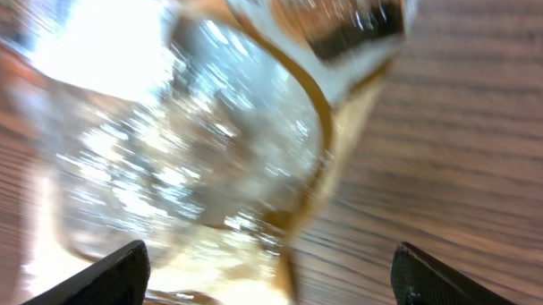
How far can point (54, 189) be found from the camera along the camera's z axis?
0.168 m

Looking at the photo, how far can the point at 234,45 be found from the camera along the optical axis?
0.120 metres

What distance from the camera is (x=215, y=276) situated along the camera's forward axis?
0.168m

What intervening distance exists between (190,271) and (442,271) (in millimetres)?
139

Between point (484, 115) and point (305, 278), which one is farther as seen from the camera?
point (305, 278)

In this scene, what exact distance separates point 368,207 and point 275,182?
0.147 feet

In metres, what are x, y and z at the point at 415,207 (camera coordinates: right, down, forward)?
(0.065, 0.025, 0.132)

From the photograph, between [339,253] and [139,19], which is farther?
[339,253]

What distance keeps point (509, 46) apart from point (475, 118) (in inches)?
1.06

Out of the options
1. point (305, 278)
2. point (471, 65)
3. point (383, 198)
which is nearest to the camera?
point (471, 65)

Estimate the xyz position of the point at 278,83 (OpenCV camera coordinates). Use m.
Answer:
(0.003, -0.029, 0.123)

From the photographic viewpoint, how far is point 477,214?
0.128 m

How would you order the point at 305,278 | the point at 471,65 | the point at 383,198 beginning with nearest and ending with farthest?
the point at 471,65 → the point at 383,198 → the point at 305,278

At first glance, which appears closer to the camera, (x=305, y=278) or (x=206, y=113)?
(x=206, y=113)

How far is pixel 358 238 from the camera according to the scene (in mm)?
143

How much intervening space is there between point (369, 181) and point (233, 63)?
7.9cm

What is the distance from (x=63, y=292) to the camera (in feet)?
0.201

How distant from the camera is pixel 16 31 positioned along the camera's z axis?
0.136 metres

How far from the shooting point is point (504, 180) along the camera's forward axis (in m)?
0.121

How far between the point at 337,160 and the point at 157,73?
0.090 metres

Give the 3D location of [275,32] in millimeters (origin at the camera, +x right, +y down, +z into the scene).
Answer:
(1, -48, 115)

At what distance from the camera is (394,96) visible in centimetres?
11.6

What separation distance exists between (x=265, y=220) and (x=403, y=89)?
0.290 ft
